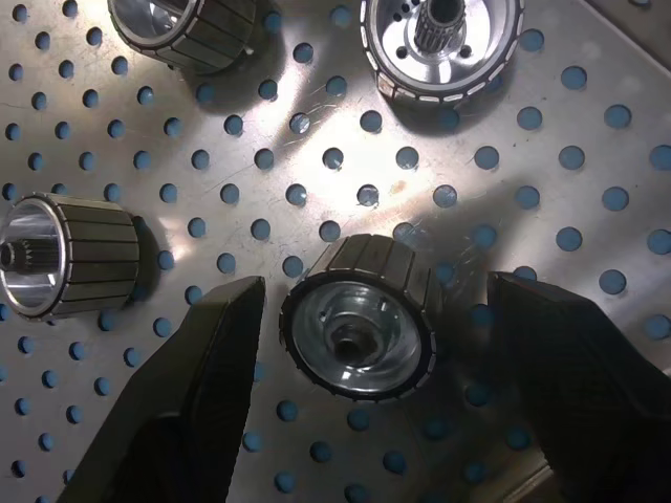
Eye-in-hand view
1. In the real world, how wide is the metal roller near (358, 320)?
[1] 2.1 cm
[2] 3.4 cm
2
